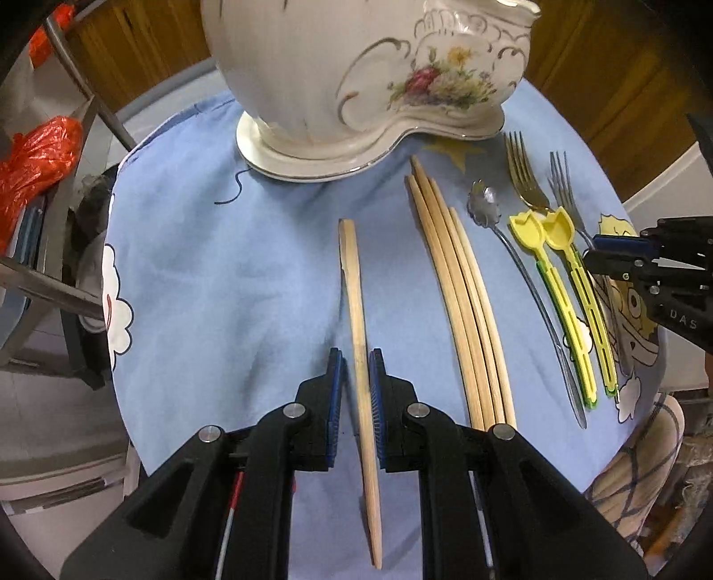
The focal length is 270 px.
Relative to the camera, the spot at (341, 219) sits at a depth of 14.1 cm.
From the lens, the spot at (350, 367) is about 12.3 cm away.
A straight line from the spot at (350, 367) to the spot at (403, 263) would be 5.8 cm long.
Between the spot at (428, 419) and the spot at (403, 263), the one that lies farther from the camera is the spot at (403, 263).
